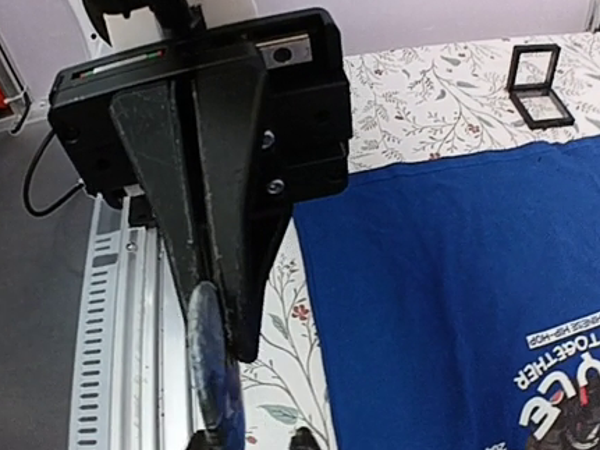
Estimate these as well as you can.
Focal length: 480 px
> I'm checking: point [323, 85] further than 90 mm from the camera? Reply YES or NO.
YES
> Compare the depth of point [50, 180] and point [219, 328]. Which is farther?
point [50, 180]
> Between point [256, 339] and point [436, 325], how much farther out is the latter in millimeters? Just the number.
277
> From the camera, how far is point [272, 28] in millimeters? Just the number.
147
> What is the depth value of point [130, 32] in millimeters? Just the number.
145
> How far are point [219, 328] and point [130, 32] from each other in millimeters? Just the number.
108
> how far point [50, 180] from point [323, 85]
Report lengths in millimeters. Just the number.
520
